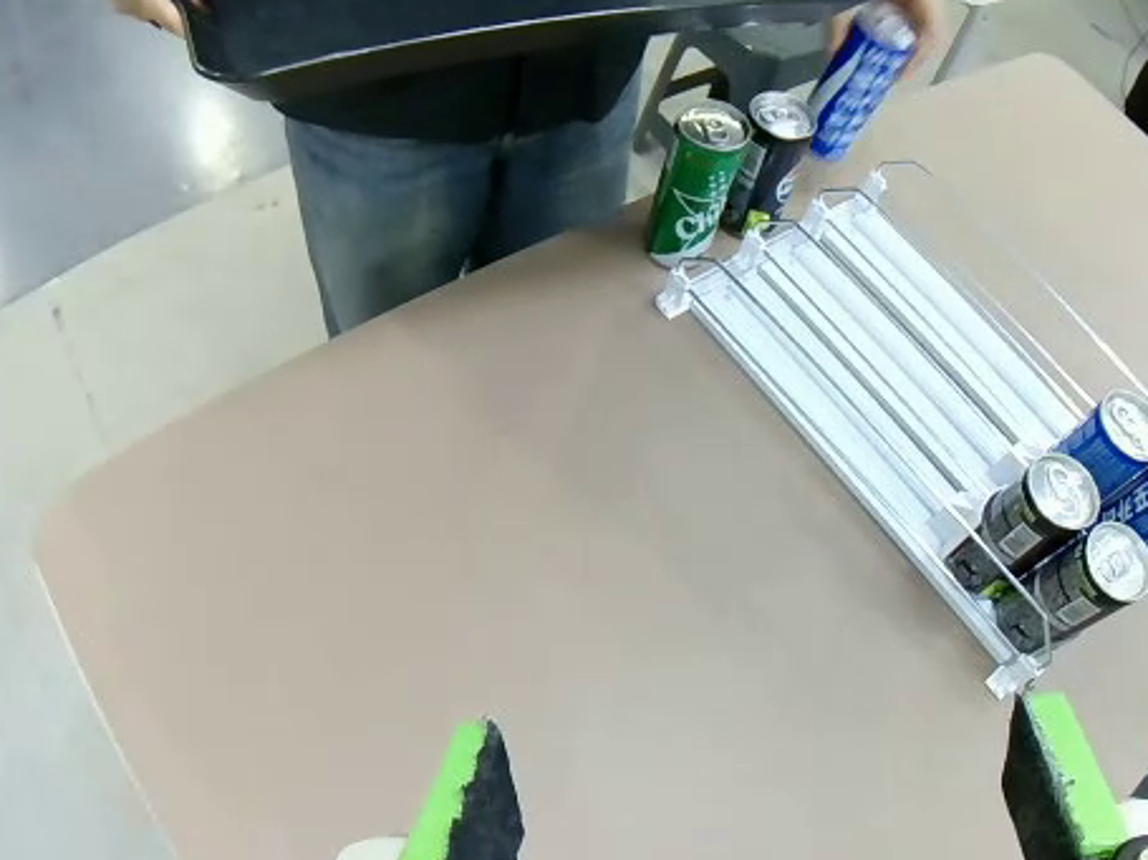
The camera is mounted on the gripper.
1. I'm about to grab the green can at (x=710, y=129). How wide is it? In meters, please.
About 0.048 meters, judging by the image.
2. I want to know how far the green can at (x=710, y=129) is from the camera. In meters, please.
Its depth is about 0.594 meters.
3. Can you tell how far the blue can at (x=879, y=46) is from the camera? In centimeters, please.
Approximately 61.0 centimeters.
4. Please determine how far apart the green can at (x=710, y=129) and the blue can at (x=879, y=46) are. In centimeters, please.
Just about 14.8 centimeters.
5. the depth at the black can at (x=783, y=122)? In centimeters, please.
Estimated at 64.1 centimeters.
